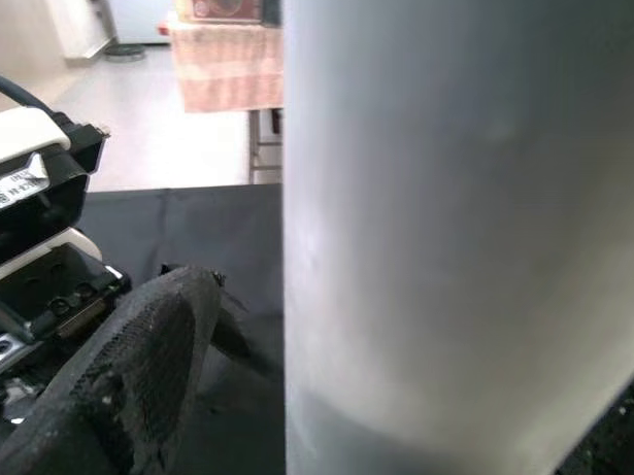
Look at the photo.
Q: Which is nearer to us in this shot, pixel column 179, row 285 or pixel column 65, row 261? Answer in a sentence.
A: I'd say pixel column 179, row 285.
Q: What distance separates pixel column 79, row 362 from the camera? Answer in a sentence.
A: I'd estimate 0.06 meters.
Q: Depth-wise, how much farther is pixel column 185, row 355 than pixel column 361, row 92? Tell me briefly.
A: Approximately 0.03 meters.
Q: how far apart pixel column 185, row 355 and pixel column 79, row 362
Answer in a sentence.
A: I get 0.02 meters.
Q: If I'm looking through this camera, how far away is pixel column 155, row 332? Answer in a sentence.
A: It's 0.07 meters away.
Q: Distance from pixel column 157, row 330 to pixel column 179, row 285? Tell me briefly.
A: Somewhere around 0.01 meters.
Q: Find the distance between pixel column 157, row 330 and the camera. Tell me briefly.
A: Looks like 0.07 meters.
